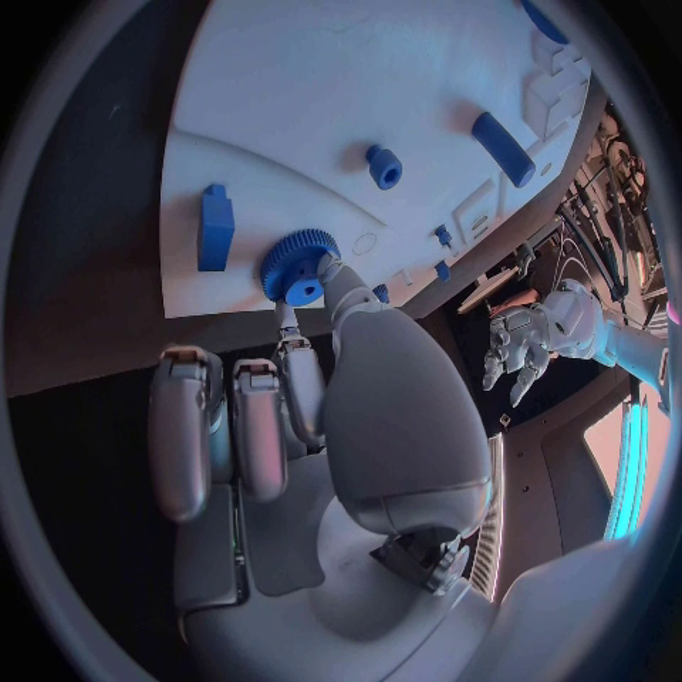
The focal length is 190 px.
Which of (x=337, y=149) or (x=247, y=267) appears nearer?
(x=337, y=149)

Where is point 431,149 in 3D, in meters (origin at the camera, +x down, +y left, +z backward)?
(-0.091, -0.057, -0.085)

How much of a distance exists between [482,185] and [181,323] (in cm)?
31.1

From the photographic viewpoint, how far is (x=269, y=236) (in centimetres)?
11.2

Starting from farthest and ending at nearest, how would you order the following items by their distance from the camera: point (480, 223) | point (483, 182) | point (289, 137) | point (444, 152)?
point (480, 223), point (483, 182), point (444, 152), point (289, 137)

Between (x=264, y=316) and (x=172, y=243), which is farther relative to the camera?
(x=264, y=316)

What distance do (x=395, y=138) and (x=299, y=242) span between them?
0.075 metres

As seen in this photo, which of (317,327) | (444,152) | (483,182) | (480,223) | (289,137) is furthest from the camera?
(317,327)

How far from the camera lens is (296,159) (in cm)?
7.0

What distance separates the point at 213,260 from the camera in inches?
2.85

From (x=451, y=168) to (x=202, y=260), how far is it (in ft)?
0.532

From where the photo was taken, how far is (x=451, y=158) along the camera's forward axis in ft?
0.308

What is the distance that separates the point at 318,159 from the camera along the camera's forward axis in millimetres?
74

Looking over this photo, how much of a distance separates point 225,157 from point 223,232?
0.029 meters

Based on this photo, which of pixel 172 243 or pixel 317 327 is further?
pixel 317 327

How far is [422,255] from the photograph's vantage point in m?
0.231

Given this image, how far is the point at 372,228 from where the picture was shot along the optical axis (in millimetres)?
147

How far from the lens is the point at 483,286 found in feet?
4.102

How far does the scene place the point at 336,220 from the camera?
125 millimetres

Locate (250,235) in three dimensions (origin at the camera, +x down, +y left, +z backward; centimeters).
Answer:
(-5.1, 5.1, -10.4)

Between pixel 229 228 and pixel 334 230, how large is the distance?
0.085 m

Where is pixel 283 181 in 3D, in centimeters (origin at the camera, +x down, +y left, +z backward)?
(-6.6, 2.7, -8.4)

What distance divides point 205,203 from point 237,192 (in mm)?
22
